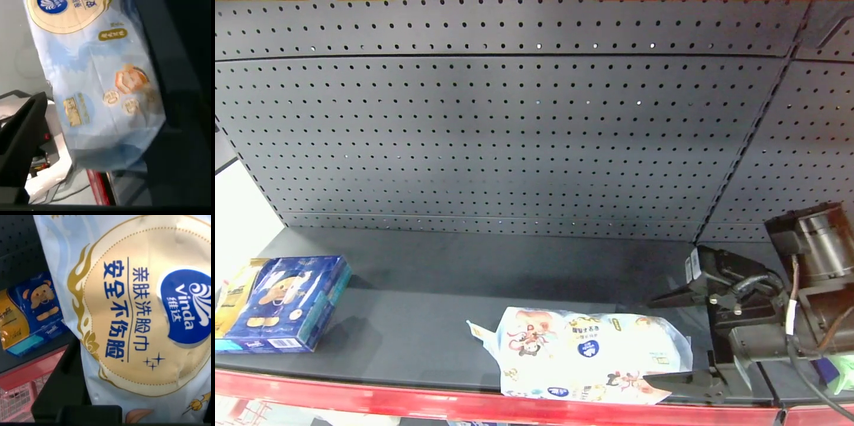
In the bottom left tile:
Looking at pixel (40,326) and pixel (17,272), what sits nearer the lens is pixel (40,326).
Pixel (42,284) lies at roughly 423 millimeters from the camera.
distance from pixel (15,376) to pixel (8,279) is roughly 271 millimeters
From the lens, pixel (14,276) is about 546 millimeters away.
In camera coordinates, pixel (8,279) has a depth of 546 millimeters.
